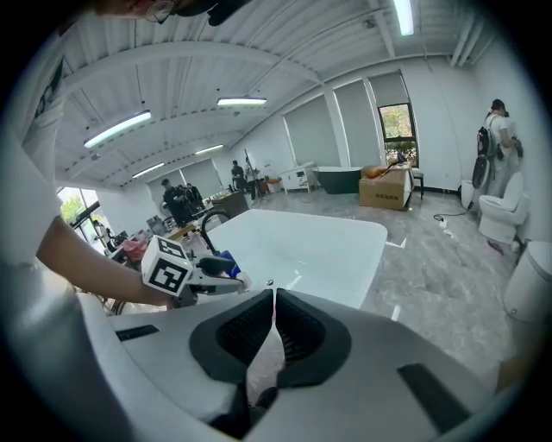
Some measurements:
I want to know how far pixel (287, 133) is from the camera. Looks like 12.1 feet.
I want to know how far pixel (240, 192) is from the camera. Looks like 8.1 feet.
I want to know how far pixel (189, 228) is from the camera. Looks like 8.4 feet.
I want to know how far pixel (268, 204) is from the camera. Looks like 12.7 feet.
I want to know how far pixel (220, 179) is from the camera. Looks like 18.3 feet.
